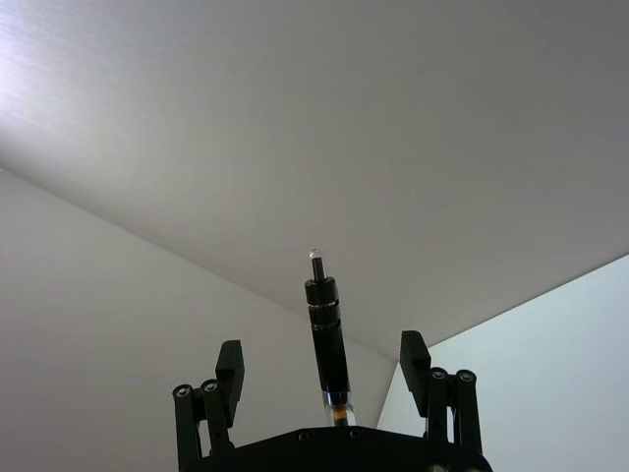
Q: Which is nearer in depth, the point at <109, 445> or the point at <214, 147>?
A: It's the point at <214, 147>.
Q: Need the farther of the point at <210, 321> and the point at <178, 64> from the camera.
A: Probably the point at <210, 321>.
Q: Tell me which of the point at <164, 282> and the point at <569, 362> is more distant from the lens.
A: The point at <164, 282> sits farther back.
Q: i need the depth for the point at <477, 248>
(Unit: centimeters)
A: About 45.4 cm.
